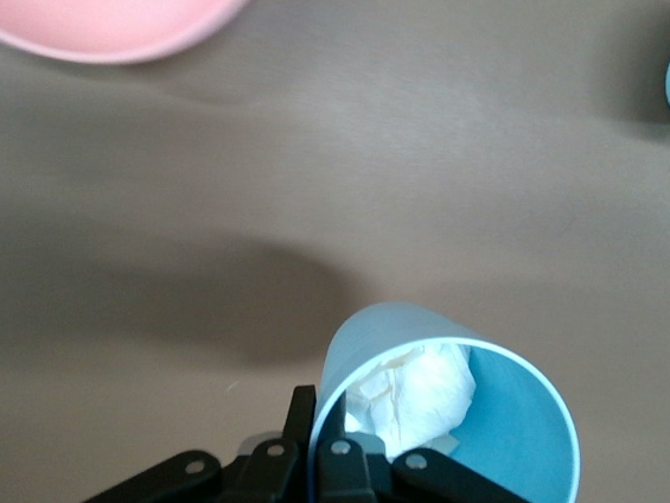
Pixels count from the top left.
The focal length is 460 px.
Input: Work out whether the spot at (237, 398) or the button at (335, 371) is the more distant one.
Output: I can't answer that: there isn't a button in the photo.
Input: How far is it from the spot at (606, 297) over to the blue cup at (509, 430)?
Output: 15.6 cm
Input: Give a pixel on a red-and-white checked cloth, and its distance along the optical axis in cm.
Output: No red-and-white checked cloth in view, so I can't say.
